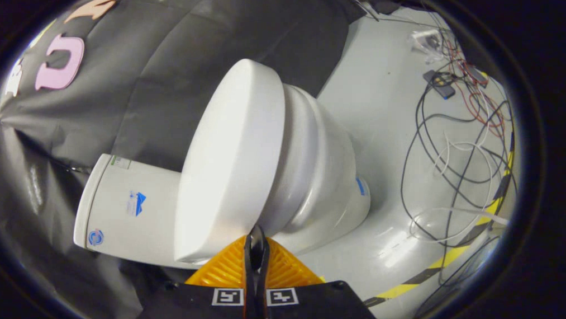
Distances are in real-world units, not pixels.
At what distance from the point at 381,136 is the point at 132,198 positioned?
0.673 meters

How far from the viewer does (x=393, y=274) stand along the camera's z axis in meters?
0.248

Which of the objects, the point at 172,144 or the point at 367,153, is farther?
the point at 172,144

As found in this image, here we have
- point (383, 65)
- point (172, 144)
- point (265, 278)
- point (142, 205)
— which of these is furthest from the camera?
point (172, 144)

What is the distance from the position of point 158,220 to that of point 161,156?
38.3 cm

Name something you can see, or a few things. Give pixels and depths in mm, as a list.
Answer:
- pale floor (388, 104): 435 mm
- tank (131, 205): 328 mm
- white toilet (321, 183): 145 mm

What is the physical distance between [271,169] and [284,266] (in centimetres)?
7.4

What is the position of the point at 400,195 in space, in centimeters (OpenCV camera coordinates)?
(26.0, 8.4, 33.2)

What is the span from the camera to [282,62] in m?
0.597

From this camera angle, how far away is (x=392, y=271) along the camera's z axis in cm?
25.3

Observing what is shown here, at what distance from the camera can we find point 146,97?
466mm

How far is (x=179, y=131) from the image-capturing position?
0.606 meters

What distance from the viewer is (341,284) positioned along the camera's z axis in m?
0.067

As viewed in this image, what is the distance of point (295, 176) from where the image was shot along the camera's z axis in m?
0.139

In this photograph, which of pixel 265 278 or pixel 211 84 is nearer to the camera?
pixel 265 278

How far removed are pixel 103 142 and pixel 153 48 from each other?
46.1 cm

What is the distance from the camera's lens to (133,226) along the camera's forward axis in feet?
0.986

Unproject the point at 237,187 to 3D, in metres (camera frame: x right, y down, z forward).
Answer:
(-0.030, 0.021, 0.118)
